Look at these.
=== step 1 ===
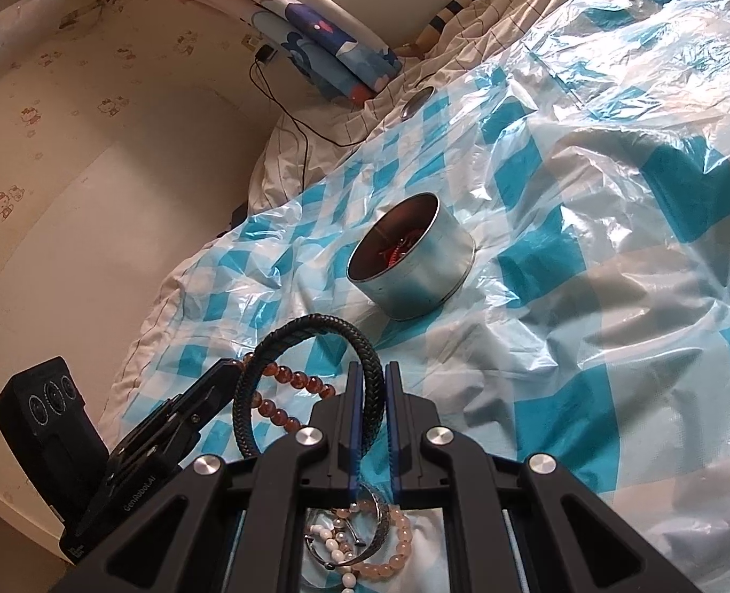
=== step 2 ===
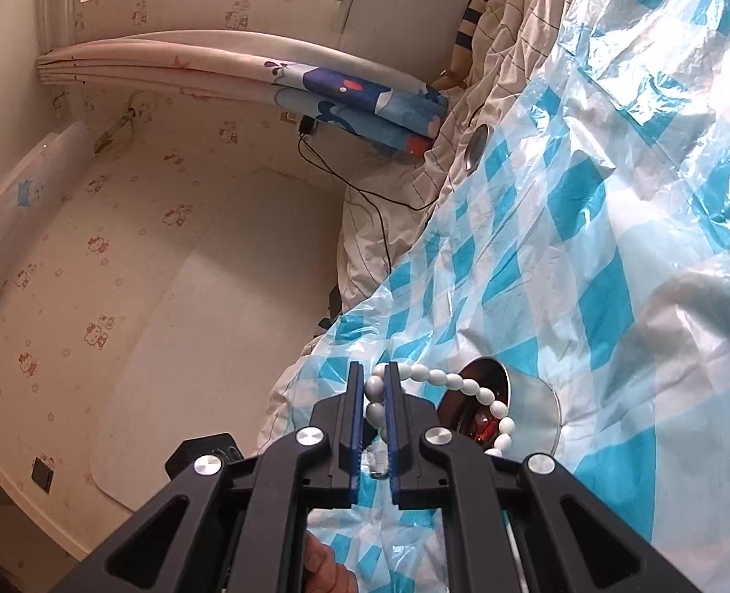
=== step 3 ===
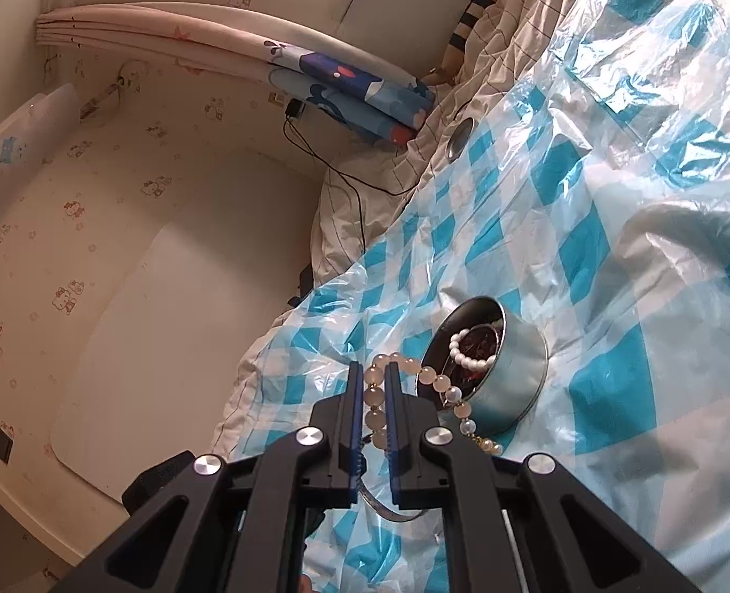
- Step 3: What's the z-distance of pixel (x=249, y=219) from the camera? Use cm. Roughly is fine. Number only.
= 110
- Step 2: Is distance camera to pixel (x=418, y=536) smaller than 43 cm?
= Yes
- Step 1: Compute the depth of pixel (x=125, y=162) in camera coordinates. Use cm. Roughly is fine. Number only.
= 77
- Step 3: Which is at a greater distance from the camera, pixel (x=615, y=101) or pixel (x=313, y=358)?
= pixel (x=313, y=358)
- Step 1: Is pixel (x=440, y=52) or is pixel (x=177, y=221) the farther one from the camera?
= pixel (x=177, y=221)
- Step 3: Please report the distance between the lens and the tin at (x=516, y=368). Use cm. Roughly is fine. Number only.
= 19
